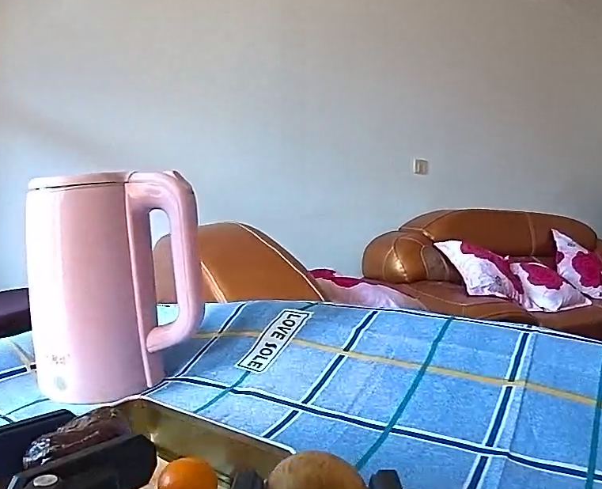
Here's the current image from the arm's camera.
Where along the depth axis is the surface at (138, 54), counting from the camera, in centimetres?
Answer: 220.6 cm
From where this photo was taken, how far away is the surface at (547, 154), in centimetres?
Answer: 326.4 cm
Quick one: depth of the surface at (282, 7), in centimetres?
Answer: 246.0 cm
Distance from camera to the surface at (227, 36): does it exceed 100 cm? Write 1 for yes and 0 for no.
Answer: 1
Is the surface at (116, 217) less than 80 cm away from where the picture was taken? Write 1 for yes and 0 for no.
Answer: 1
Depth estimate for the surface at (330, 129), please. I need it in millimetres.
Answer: 2625 mm
